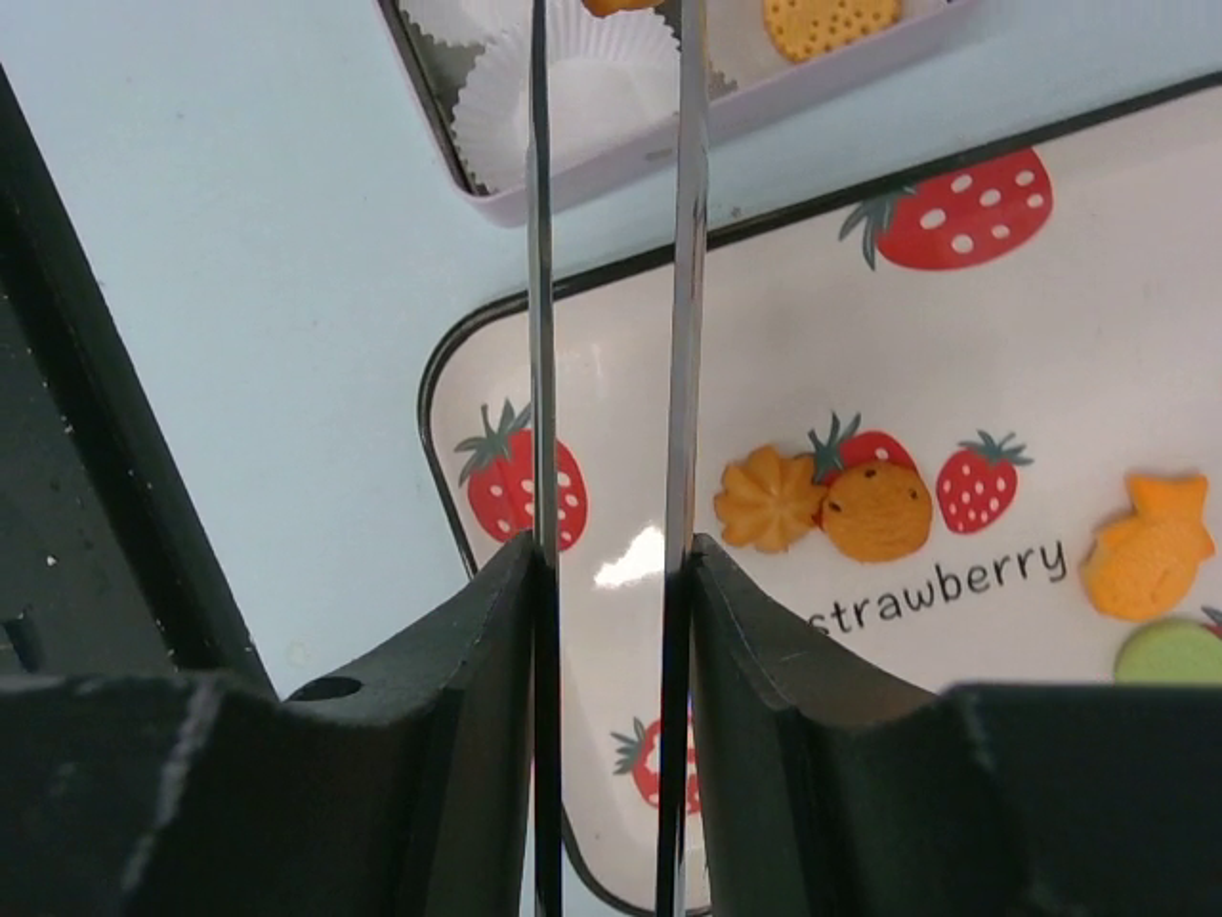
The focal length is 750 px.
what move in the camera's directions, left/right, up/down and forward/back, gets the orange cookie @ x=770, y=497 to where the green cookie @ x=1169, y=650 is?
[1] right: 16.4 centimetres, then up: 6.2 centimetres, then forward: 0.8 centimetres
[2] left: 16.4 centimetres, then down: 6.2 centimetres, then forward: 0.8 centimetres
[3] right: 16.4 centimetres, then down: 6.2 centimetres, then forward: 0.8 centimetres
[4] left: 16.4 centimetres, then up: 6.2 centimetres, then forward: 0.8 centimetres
[3]

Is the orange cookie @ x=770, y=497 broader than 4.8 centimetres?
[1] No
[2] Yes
[1]

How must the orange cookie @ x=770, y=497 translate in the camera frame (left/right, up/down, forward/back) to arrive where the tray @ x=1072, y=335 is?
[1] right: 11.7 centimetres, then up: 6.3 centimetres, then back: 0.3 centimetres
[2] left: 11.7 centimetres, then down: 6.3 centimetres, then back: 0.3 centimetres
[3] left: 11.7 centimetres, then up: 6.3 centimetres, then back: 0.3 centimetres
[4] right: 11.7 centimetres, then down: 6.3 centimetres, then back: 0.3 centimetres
[1]

